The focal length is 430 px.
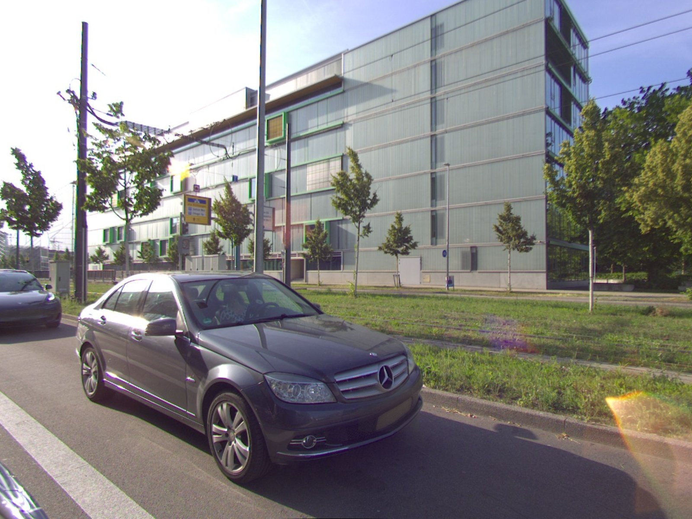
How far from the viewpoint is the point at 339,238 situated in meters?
49.6

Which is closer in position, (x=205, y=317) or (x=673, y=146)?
(x=205, y=317)

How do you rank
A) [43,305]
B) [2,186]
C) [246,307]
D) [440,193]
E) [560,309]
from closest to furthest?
1. [246,307]
2. [43,305]
3. [560,309]
4. [2,186]
5. [440,193]

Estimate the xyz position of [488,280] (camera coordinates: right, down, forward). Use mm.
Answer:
(12510, 1827, 38074)

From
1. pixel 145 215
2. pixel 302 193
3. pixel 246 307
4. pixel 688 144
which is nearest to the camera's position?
pixel 246 307

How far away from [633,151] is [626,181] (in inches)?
35.1

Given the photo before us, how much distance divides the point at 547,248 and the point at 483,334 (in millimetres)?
29951

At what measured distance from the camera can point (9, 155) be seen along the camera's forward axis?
748 inches

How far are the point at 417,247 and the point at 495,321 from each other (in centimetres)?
2689

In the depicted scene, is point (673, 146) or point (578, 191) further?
point (673, 146)

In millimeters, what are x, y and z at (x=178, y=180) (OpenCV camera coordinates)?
(-28291, -13046, 72632)

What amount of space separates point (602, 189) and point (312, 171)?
41961 millimetres

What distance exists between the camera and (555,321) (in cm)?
1143

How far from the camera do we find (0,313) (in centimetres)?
930

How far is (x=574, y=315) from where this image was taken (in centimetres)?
1304

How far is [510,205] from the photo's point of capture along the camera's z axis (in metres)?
31.7

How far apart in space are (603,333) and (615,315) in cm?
486

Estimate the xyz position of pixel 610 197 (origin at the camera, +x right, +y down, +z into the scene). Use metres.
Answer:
(8.02, -1.83, 13.18)

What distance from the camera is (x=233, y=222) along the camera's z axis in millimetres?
26893

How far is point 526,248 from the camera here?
102 feet

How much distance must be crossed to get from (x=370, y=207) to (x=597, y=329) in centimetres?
1179

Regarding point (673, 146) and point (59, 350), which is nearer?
point (59, 350)

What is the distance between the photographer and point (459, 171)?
40276 mm
